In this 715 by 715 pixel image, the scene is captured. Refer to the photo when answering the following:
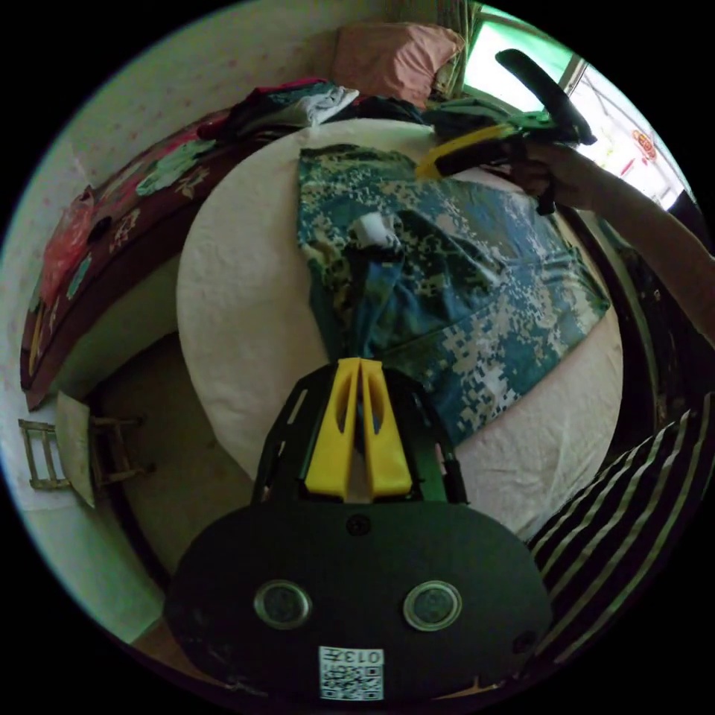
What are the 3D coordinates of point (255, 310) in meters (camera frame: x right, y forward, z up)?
(-0.122, 0.219, 0.060)

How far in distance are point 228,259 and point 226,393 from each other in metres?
0.181

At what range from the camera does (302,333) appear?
0.219 m

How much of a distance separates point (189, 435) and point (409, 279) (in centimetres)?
132.3

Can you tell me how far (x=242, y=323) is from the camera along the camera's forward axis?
214mm

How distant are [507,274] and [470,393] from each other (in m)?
0.211

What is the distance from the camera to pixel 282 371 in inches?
8.17

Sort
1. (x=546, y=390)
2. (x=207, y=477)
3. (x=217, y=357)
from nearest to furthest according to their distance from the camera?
1. (x=217, y=357)
2. (x=546, y=390)
3. (x=207, y=477)

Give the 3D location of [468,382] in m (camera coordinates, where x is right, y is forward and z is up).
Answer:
(0.121, 0.217, -0.023)

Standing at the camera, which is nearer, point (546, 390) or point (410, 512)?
point (410, 512)

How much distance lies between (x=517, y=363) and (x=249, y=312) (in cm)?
34.1

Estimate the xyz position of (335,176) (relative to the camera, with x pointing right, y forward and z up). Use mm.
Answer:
(-45, 283, 330)

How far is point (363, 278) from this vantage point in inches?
8.76

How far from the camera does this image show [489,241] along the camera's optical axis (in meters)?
0.291

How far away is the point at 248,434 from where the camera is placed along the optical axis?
189mm

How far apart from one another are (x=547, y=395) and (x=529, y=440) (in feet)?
0.258

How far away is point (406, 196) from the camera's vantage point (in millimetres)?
291

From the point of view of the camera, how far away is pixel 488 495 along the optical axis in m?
0.201

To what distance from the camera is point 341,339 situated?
21.4 cm

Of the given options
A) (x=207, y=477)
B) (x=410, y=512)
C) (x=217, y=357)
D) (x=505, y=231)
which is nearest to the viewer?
(x=410, y=512)

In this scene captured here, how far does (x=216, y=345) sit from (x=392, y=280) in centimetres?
21.5

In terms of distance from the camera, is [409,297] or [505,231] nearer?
[409,297]

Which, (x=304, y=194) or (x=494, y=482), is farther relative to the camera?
(x=304, y=194)
